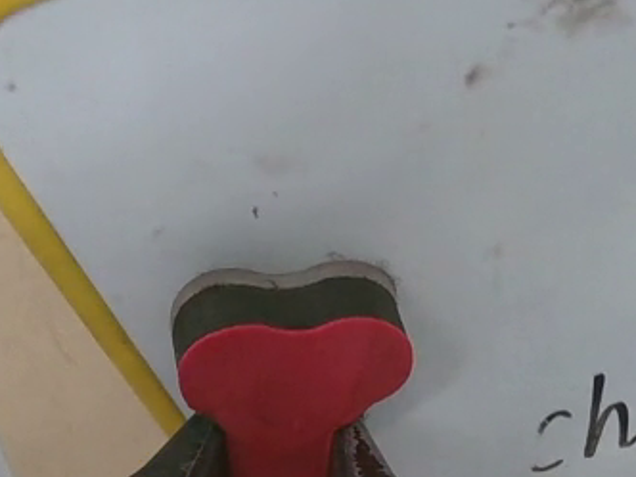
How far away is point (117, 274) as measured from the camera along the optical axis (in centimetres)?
12.6

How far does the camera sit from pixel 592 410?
0.511 ft

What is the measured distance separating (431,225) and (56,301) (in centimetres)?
21.7

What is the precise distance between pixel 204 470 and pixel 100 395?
0.192m

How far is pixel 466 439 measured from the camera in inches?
6.36

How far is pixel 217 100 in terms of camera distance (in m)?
0.112

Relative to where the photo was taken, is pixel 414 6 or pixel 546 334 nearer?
pixel 414 6

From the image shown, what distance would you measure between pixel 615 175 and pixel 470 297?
1.26 inches

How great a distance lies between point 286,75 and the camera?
111 mm

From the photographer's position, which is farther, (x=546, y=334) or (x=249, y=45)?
(x=546, y=334)

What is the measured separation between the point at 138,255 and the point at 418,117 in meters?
0.050

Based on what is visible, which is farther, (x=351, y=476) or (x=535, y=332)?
(x=535, y=332)

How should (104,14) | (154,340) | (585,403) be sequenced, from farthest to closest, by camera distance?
(585,403), (154,340), (104,14)

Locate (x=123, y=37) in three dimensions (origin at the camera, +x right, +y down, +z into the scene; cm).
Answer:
(-2.7, -2.8, 10.7)

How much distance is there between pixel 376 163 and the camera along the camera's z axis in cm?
11.8

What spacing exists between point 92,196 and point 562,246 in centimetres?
7.9

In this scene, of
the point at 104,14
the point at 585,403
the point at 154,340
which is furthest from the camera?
the point at 585,403

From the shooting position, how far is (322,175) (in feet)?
0.387

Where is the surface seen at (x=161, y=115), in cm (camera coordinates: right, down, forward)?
(-2.3, -1.8, 11.3)

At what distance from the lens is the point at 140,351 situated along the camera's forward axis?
13.5 cm

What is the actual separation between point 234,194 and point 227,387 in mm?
31

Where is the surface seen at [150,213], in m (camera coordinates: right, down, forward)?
(-0.027, -0.004, 0.121)

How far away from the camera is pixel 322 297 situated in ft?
0.385
